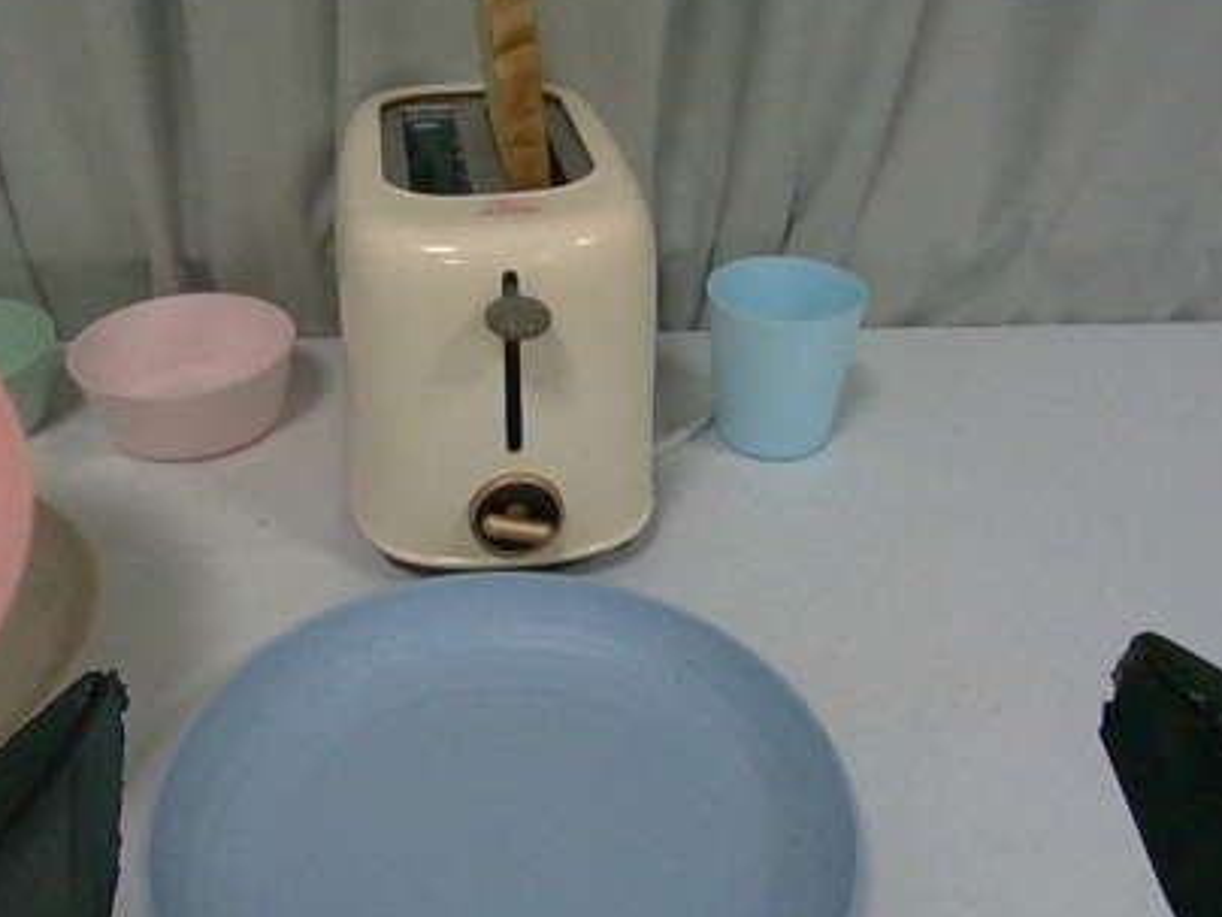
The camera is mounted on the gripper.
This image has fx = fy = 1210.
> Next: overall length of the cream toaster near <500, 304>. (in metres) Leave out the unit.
0.188
